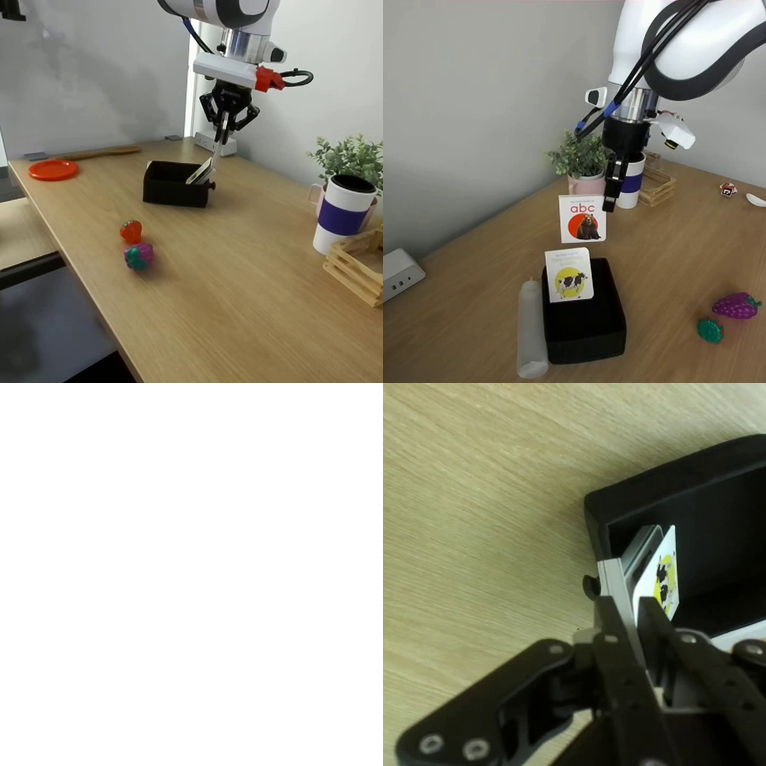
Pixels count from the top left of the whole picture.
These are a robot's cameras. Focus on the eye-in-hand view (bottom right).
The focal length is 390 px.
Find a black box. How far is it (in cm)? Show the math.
Pixel: (751, 537)
Endpoints: (691, 454), (751, 624)
Size in the image = sqrt((751 - 691)**2 + (624 - 454)**2) = 180 px
Actual size ~ 15.6 cm
Depth = focal length * actual size / size in the image = 390 * 15.6 / 180 = 33.8 cm
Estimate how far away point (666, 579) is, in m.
0.32
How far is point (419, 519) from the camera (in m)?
0.32
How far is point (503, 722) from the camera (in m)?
0.09
